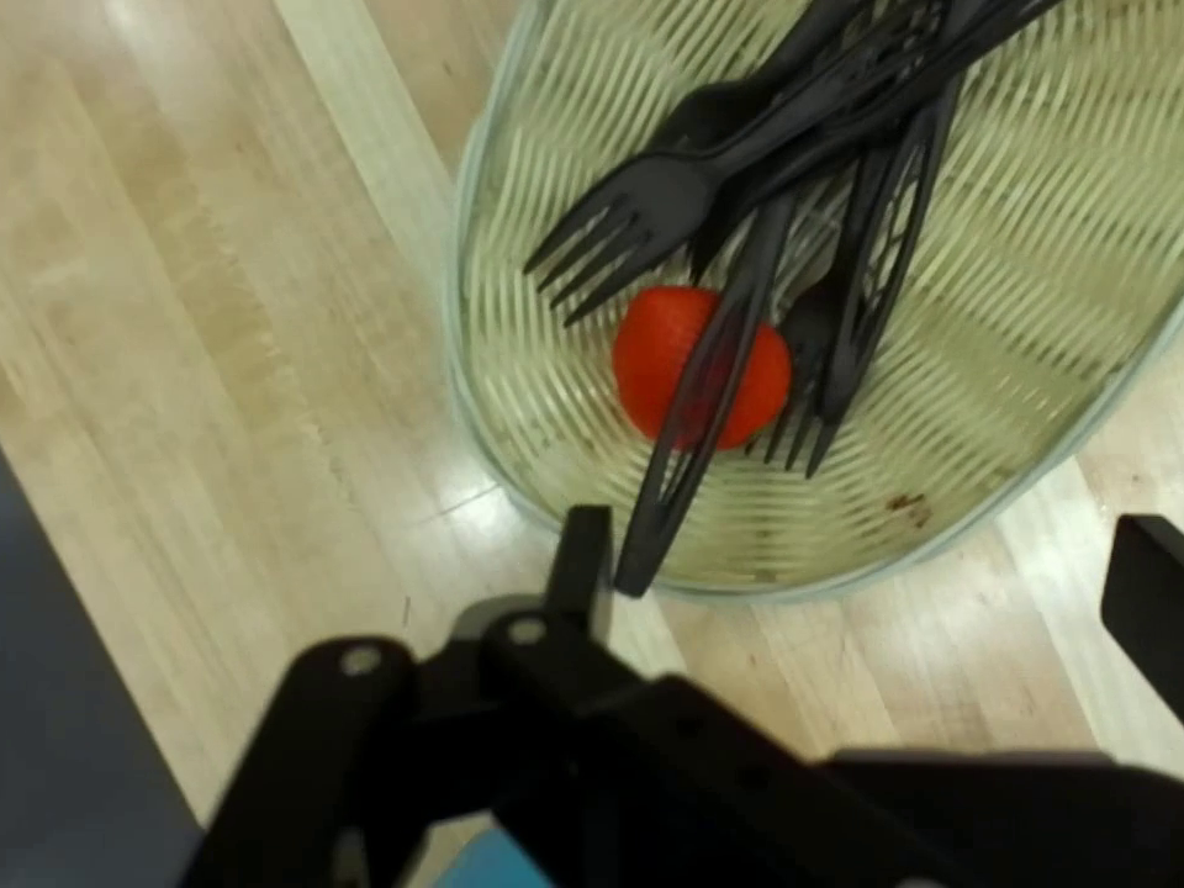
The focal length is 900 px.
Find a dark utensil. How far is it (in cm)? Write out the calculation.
Location: (715, 365)
Edges: (631, 593), (778, 198)
Size in pixels = sqrt((778 - 631)**2 + (593 - 198)**2) = 421 px
Actual size ~ 10.2 cm
Depth = focal length * actual size / size in pixels = 900 * 10.2 / 421 = 21.8 cm
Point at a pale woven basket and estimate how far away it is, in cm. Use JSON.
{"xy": [1132, 121], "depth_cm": 21.8}
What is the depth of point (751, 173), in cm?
22.3
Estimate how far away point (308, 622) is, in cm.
32.3
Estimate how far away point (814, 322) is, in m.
0.247
